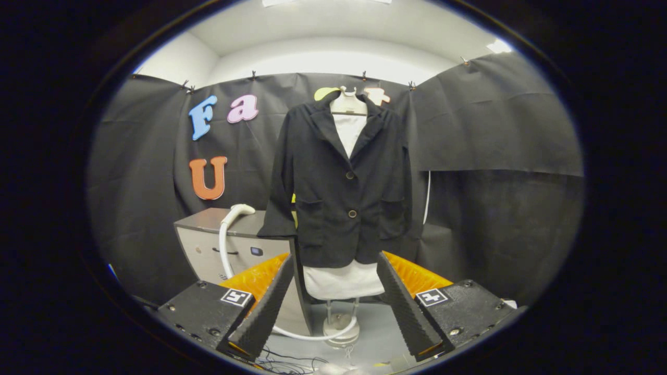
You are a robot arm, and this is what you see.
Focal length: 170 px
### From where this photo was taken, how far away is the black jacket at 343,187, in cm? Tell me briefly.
It's roughly 50.0 cm from the lens.

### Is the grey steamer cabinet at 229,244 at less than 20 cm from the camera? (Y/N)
N.

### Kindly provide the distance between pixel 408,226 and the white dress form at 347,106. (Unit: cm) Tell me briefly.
Looks like 55.4 cm.

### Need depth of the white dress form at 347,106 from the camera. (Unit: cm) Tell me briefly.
I'd estimate 53.7 cm.

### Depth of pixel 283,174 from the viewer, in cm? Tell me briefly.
Somewhere near 54.1 cm.

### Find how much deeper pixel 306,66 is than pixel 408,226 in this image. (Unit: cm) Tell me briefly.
Pixel 306,66 is farther by 29.8 cm.

